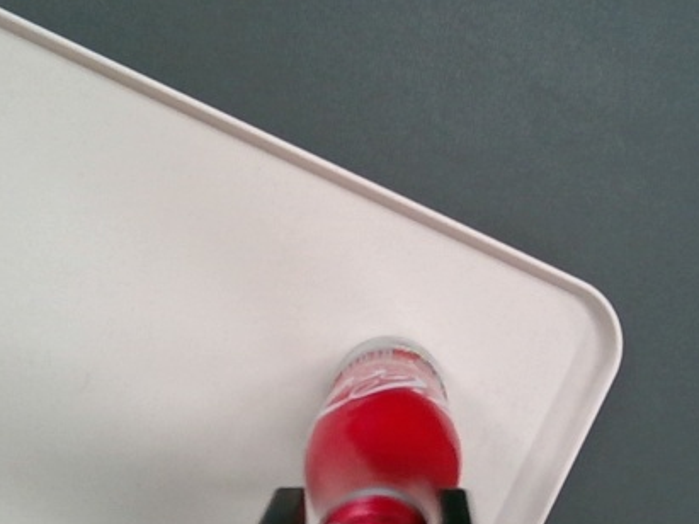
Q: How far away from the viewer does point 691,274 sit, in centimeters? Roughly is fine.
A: 31
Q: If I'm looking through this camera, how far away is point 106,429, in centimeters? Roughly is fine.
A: 31
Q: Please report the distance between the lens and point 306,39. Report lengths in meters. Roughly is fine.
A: 0.31
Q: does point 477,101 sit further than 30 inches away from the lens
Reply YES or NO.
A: NO
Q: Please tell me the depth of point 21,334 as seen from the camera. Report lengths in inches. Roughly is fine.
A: 12
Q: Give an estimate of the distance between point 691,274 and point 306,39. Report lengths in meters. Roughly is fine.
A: 0.22
